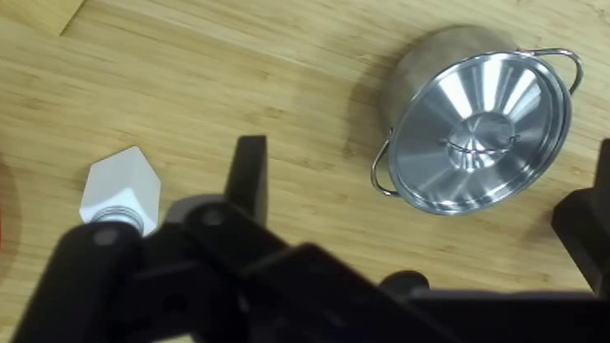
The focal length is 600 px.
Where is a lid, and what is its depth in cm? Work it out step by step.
Position in the image: (434, 169)
Endpoints: (390, 176), (565, 88)
Apparent size = √((565 - 390)² + (176 - 88)²) = 196 px
Real size ≈ 12.4 cm
Distance from the camera = focal length × real size / apparent size = 600 × 12.4 / 196 = 38.0 cm
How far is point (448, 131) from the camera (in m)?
0.375
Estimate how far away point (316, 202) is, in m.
0.462
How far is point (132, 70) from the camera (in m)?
0.381
